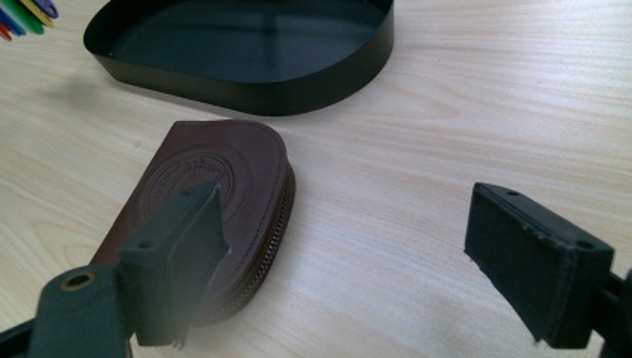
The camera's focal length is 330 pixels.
- From the camera's point of view, how much farther is the spot at (73, 160) than the spot at (122, 215), in m? Round it.
- Depth difference is 0.08 m.
- From the camera's point of view, how much farther is the spot at (585, 221) than the spot at (546, 291), in m? Round it.
- Depth difference is 0.08 m.
- From the camera's point of view, how much farther is the spot at (309, 240) than the spot at (500, 257), in m? Round it.
- Depth difference is 0.09 m.
- What's the depth to the spot at (416, 255), in m? Round it.
- Somewhere near 0.15 m.
- Work out how far the spot at (73, 160) is from the spot at (546, 291). Give it in m. Round it.
- Somewhere around 0.30 m.
- What is the Euclidean distance between the spot at (122, 215) and the spot at (500, 257), in m? Round it.
- roughly 0.17 m
